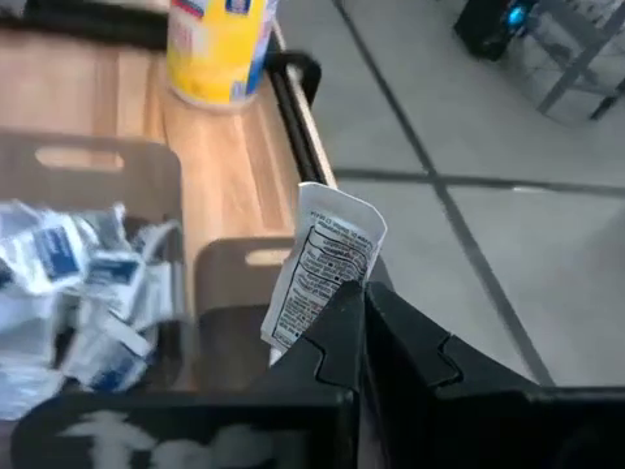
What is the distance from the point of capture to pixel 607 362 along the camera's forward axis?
1684mm

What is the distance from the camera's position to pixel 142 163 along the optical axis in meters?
0.336

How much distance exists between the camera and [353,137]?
2.155 m

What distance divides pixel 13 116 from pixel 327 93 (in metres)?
2.079

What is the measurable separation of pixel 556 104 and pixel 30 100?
3612 millimetres

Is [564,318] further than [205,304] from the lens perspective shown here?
Yes

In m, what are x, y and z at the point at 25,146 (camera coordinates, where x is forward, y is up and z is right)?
(0.307, 0.062, -0.204)

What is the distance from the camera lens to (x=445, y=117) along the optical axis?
256.0 centimetres

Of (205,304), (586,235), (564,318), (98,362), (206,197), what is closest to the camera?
(98,362)

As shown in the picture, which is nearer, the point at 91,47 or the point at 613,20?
the point at 91,47

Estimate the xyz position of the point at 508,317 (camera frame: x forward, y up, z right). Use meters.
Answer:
(1.685, -0.336, 0.798)

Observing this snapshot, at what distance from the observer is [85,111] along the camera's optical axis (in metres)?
0.441

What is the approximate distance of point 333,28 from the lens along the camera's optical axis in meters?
2.894

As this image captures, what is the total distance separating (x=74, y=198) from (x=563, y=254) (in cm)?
224.6

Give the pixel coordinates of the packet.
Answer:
(305, 319)

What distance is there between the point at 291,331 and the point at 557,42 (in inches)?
153.47

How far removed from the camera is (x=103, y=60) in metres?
0.499

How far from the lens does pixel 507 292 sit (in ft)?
5.803
